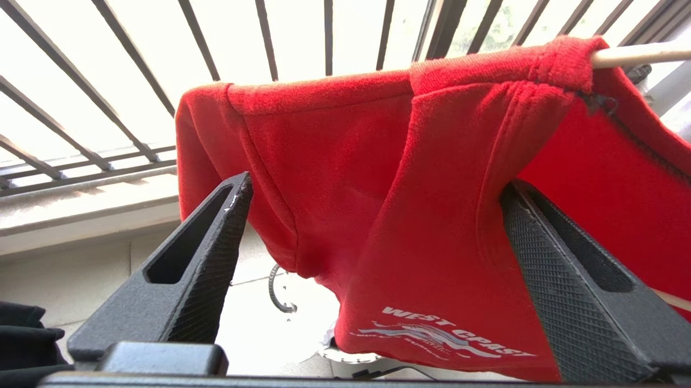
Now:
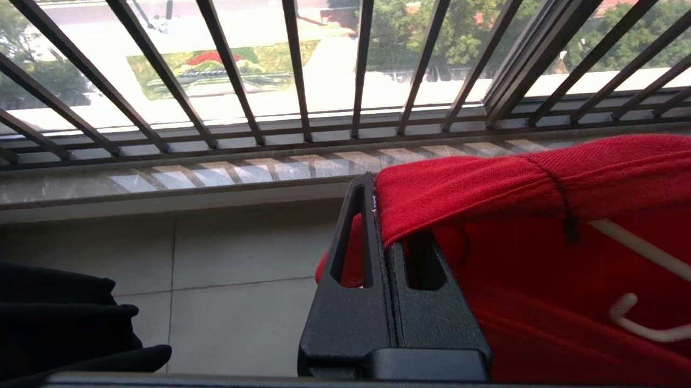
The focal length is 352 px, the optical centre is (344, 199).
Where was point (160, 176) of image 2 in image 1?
[103, 196]
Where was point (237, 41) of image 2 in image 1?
[152, 55]
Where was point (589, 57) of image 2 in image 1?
[474, 42]
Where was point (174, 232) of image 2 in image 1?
[129, 252]
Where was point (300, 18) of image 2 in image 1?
[206, 29]
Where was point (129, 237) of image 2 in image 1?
[83, 263]
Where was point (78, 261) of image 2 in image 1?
[30, 293]
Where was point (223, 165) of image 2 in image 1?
[166, 178]
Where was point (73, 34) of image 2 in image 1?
out of view
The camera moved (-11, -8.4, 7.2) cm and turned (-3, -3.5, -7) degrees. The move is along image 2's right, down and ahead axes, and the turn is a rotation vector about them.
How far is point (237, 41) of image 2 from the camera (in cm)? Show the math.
In image 1: (152, 55)
Lens distortion: small
Corrected for the turn = (152, 55) rotated by (3, 3.5, 7) degrees = (194, 17)
Shift in x = 194 - 237 = -43 px
Pixels from centre = 194 - 344 = -150 px
Depth = (focal length · move right - pixels from centre · move ahead) / shift = (352 · (-11) - (-150) · 7.2) / (-43) = (-3872 - (-1080)) / (-43) = -2792 / (-43) = 64.9 cm
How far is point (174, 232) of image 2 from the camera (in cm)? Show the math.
In image 1: (129, 252)
Lens distortion: small
Corrected for the turn = (129, 252) rotated by (3, 3.5, 7) degrees = (155, 208)
Shift in y = 208 - 232 = -24 px
Pixels from centre = 208 - 199 = 9 px
Depth = (focal length · move down - pixels from centre · move ahead) / shift = (352 · (-8.4) - 9 · 7.2) / (-24) = (-2956.8 - 64.8) / (-24) = -3021.6 / (-24) = 125.9 cm
